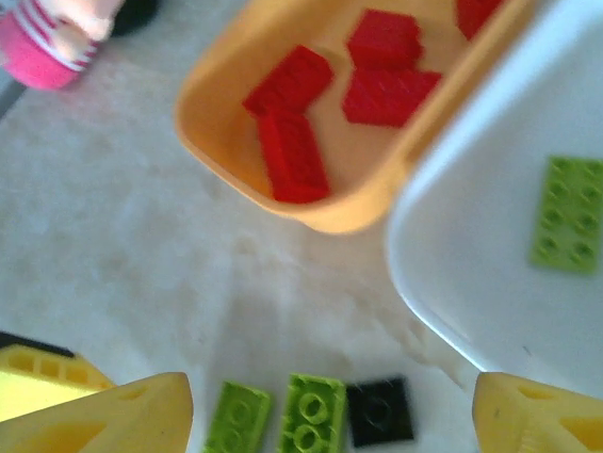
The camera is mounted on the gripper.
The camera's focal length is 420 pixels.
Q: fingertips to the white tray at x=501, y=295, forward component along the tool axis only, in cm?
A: Roughly 12.3 cm.
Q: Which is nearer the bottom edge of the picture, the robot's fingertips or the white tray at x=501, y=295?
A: The robot's fingertips.
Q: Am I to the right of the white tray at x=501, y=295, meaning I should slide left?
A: No.
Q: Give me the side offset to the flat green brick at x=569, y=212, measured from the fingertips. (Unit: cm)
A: Right by 12.7 cm.
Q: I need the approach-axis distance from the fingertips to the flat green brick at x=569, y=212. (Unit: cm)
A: Roughly 13.6 cm.
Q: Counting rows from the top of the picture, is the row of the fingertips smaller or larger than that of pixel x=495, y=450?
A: Smaller.
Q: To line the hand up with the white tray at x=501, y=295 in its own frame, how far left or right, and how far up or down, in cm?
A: Right by 9.4 cm, down by 5.7 cm.
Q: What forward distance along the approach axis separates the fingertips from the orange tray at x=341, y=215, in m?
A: Roughly 0.144 m.
